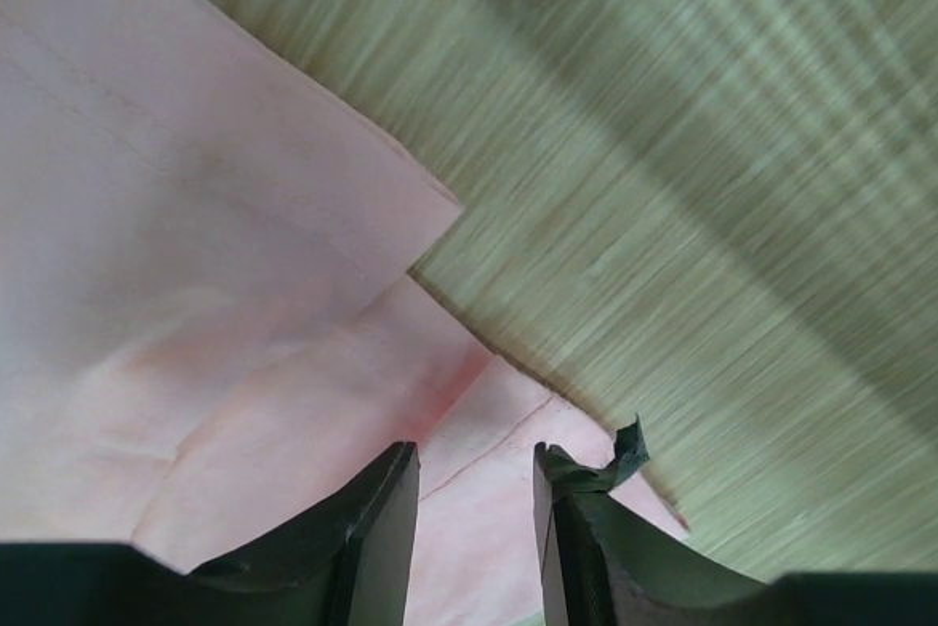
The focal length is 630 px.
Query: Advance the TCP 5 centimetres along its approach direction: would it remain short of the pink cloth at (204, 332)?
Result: No
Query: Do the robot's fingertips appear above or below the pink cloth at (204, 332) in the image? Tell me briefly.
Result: The robot's fingertips appear below the pink cloth at (204, 332) in the image.
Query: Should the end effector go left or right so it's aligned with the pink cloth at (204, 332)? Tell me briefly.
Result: Compared with the jaws, the pink cloth at (204, 332) is off to the left.
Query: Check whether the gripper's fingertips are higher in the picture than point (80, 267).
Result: No.
